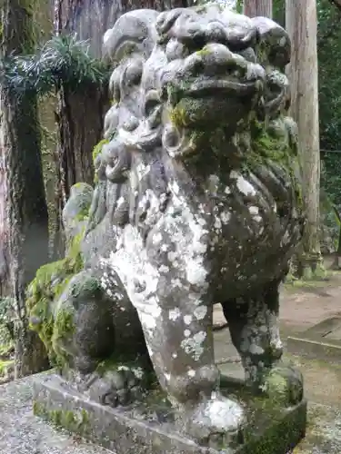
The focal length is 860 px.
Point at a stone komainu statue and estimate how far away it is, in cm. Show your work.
Pixel: (181, 219)
Endpoints: (181, 426), (214, 4)
Apparent span = sqrt((214 - 181)^2 + (426 - 4)^2) = 423 px
Physical span ≈ 80.0 cm
Depth = focal length * physical span / apparent span = 860 * 80.0 / 423 = 162.6 cm
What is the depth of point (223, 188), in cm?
158.7
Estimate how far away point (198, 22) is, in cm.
149.9
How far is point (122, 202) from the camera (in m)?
1.68
